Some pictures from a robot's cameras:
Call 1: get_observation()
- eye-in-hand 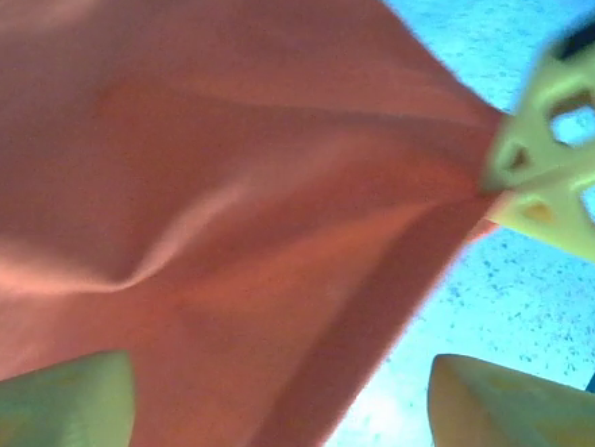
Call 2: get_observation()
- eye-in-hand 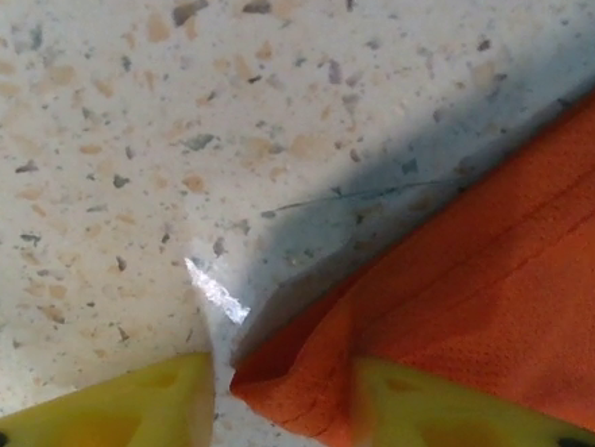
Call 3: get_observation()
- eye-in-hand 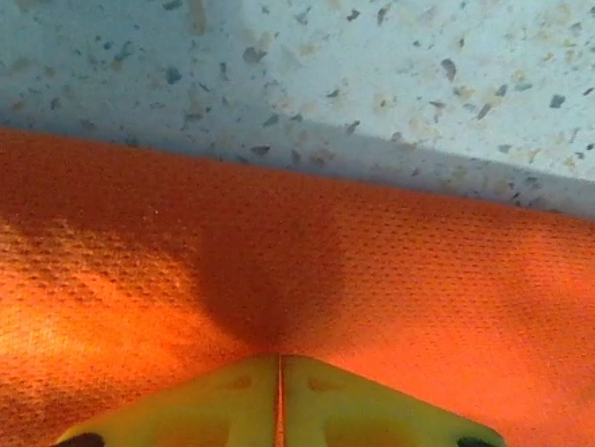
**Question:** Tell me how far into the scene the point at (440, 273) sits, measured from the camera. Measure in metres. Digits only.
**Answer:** 0.093

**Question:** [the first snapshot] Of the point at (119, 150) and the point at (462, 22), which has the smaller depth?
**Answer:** point at (119, 150)

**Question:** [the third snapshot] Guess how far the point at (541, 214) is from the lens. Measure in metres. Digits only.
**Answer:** 0.104

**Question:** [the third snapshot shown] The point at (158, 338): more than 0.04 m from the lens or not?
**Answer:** Yes.

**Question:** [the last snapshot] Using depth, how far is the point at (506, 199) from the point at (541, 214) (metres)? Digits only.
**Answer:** 0.008

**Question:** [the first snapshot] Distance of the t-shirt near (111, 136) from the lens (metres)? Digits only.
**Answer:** 0.191

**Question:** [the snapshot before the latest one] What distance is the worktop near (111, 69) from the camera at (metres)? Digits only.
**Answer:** 0.064

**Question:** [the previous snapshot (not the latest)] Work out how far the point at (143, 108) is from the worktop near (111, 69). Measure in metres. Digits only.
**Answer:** 0.006

